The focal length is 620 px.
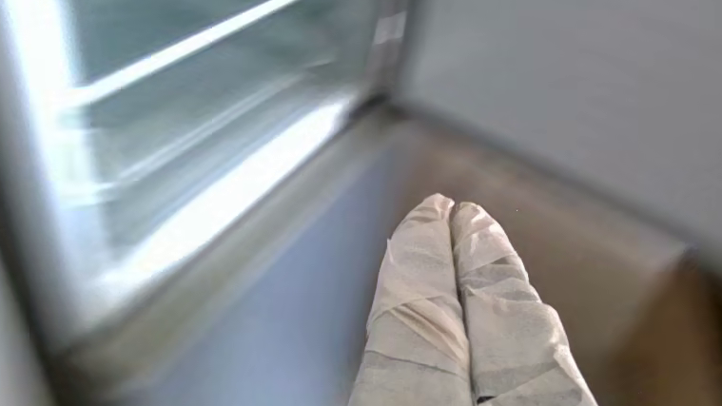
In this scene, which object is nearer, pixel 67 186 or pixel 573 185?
pixel 67 186

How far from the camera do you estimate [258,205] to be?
0.73 metres

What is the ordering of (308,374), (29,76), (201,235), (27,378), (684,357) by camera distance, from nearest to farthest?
(29,76), (27,378), (201,235), (308,374), (684,357)

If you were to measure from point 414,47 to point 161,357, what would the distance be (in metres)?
0.49

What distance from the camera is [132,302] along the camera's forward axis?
22.69 inches

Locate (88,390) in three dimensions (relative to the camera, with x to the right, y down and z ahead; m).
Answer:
(-0.241, 0.166, 0.549)

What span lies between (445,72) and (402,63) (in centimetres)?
6.0

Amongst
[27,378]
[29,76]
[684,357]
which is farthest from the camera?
[684,357]

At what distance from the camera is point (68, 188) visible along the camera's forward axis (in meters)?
0.46

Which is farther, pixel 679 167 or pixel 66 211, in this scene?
pixel 679 167

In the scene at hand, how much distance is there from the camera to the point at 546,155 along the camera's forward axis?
2.788ft

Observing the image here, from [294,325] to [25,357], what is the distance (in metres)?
0.37

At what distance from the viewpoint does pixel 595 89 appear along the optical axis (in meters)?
0.76

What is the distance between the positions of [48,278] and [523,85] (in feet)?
1.94

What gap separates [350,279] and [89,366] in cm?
51.1

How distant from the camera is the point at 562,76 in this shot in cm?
78.3

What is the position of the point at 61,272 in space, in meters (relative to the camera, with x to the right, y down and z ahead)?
(-0.231, 0.054, 0.488)

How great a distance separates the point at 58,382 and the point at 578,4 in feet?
2.17

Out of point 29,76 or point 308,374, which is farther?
point 308,374

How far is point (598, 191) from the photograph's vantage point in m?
0.81

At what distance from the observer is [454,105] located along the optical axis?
861 mm

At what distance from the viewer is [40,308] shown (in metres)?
0.49

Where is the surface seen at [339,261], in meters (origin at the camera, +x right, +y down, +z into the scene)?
(-0.033, 0.087, 0.915)
